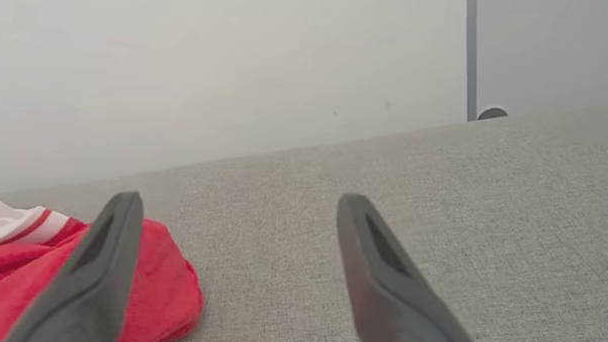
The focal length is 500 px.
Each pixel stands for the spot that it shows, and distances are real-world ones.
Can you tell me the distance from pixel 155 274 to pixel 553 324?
197mm

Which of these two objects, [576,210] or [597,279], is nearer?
[597,279]

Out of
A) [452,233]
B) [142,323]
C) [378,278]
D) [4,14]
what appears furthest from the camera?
[4,14]

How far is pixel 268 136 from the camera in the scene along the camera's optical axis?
0.682 metres

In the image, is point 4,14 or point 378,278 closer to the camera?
point 378,278

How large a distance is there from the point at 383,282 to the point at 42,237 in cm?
22.6

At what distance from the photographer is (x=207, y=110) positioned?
657 mm

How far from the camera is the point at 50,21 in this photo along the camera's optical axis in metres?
0.577

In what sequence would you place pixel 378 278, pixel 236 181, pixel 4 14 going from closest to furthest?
pixel 378 278
pixel 236 181
pixel 4 14

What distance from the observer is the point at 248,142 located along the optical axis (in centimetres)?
68.4

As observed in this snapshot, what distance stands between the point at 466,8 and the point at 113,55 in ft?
1.455

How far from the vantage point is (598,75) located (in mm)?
719

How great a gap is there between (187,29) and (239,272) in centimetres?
38.0

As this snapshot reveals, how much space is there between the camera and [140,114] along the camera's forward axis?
0.652 m

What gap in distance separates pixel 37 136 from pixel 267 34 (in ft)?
1.160

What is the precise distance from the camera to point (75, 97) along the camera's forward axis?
632 mm

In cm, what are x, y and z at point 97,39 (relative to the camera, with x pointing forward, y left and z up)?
(59.5, 26.2, 16.6)

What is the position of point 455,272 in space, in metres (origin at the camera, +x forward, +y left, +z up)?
(0.304, -0.084, -0.056)

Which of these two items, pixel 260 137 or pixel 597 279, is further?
pixel 260 137

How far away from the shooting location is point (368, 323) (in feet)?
0.289

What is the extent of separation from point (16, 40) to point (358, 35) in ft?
1.434

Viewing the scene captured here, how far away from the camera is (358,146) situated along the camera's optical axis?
1.537ft

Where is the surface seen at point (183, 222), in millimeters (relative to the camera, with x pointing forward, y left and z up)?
(379, 93, -40)
